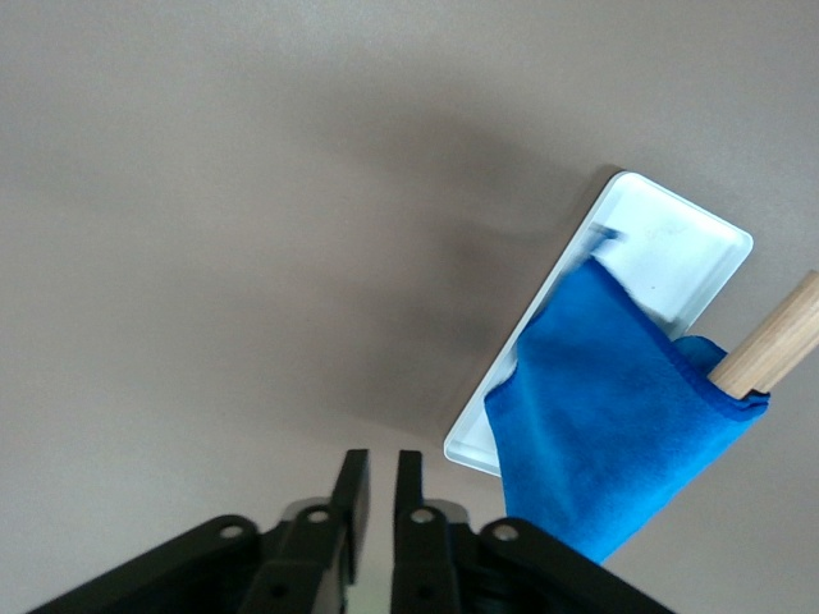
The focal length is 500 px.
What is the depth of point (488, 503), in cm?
42.1
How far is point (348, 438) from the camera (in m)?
0.384
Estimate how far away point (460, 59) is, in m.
0.269
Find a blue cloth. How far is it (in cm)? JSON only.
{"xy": [609, 416], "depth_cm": 25.1}
